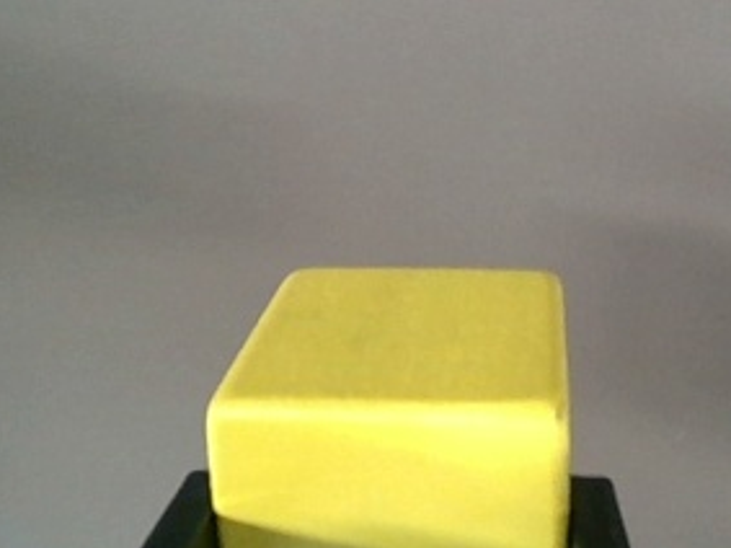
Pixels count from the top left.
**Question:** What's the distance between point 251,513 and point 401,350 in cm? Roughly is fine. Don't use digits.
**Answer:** three centimetres

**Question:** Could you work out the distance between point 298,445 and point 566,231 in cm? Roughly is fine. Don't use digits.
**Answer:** twenty-five centimetres

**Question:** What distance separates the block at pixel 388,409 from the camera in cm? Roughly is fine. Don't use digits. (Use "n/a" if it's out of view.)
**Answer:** fourteen centimetres

